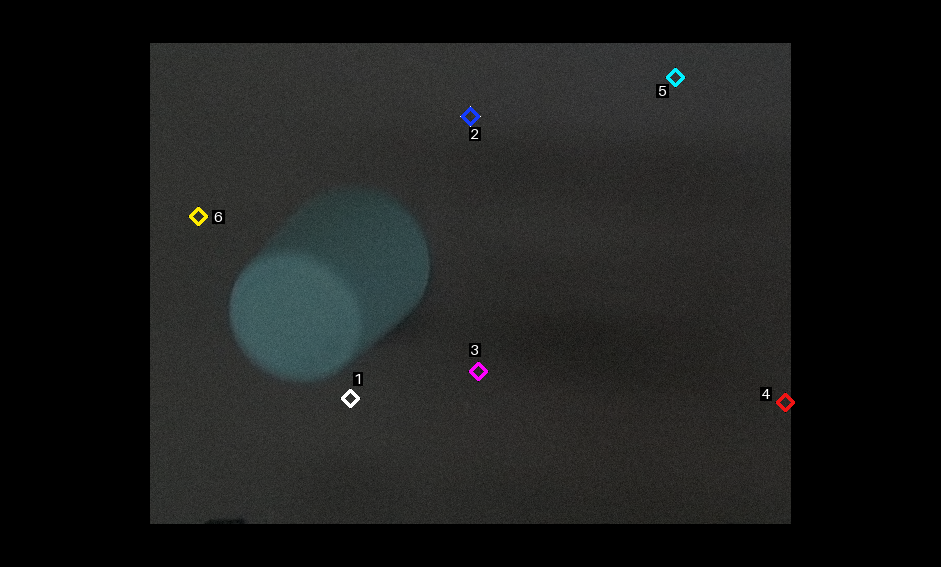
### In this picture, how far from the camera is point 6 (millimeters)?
around 421 millimetres

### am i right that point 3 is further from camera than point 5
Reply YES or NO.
YES

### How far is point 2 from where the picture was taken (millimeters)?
around 378 millimetres

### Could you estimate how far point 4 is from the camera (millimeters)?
around 396 millimetres

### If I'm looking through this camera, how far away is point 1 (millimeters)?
around 440 millimetres

